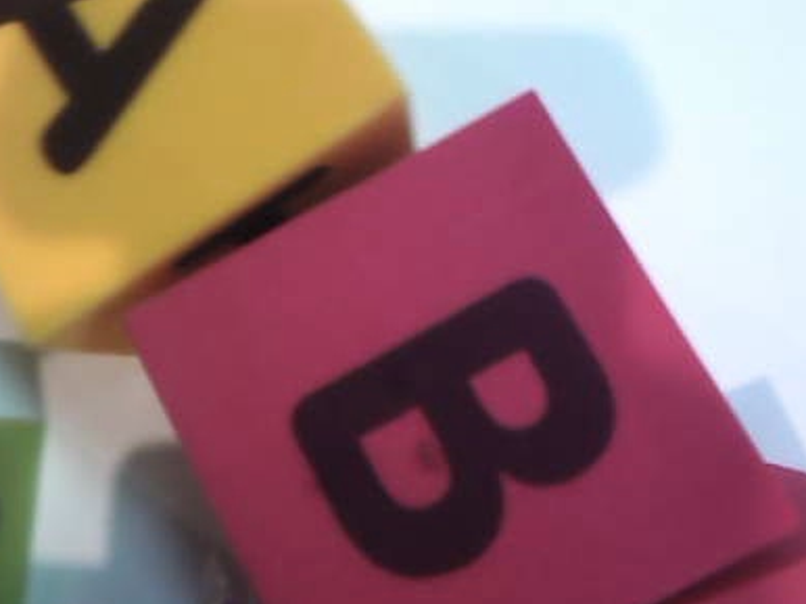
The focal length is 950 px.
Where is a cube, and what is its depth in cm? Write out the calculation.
Pixel: (466, 450)
Endpoints: (233, 538), (664, 309)
Apparent size = sqrt((664 - 233)^2 + (538 - 309)^2) = 488 px
Actual size: about 4.8 cm
Depth = focal length * actual size / apparent size = 950 * 4.8 / 488 = 9.3 cm
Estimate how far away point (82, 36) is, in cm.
10.8
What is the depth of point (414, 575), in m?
0.09
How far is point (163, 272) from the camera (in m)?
0.11
